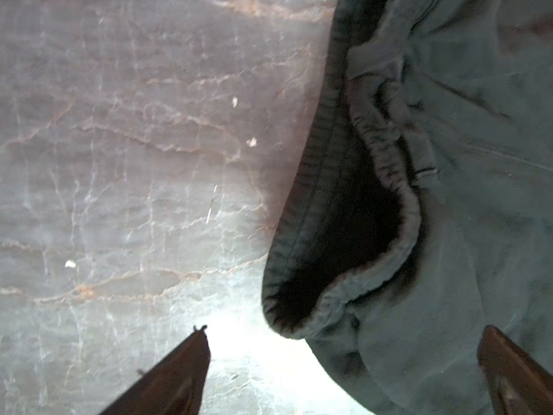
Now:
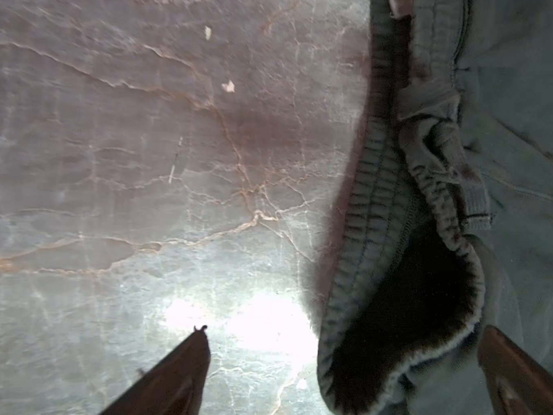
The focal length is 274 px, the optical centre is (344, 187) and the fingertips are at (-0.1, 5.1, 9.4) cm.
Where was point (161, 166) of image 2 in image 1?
[201, 209]
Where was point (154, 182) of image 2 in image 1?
[196, 222]
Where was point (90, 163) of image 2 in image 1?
[148, 211]
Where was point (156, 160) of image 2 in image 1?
[197, 205]
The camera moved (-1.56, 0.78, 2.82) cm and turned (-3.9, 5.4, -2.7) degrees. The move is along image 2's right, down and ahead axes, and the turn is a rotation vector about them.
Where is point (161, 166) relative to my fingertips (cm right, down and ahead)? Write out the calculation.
In image 1: (201, 209)
Lens distortion: small, but non-square pixels can throw off triangulation
Depth: about 15.3 cm
Right of the camera = (x - centre x) * depth / focal length = (161 - 344) * 15.3 / 274 = -10.2 cm
Down from the camera = (y - centre y) * depth / focal length = (166 - 187) * 15.3 / 274 = -1.2 cm
From the fingertips = (right, down, depth) - fingertips = (-10.2, -1.2, 15.3) - (-0.1, 5.1, 9.4) = (-10.1, -6.3, 5.9) cm
Between the fingers? no
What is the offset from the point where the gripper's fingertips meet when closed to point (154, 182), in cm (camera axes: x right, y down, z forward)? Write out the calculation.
In image 1: (196, 222)
Lens distortion: small, but non-square pixels can throw off triangulation
Depth: about 15.3 cm
Right of the camera = (x - centre x) * depth / focal length = (154 - 344) * 15.3 / 274 = -10.6 cm
Down from the camera = (y - centre y) * depth / focal length = (182 - 187) * 15.3 / 274 = -0.3 cm
From the fingertips = (right, down, depth) - fingertips = (-10.6, -0.3, 15.3) - (-0.1, 5.1, 9.4) = (-10.5, -5.4, 5.9) cm
Between the fingers? no
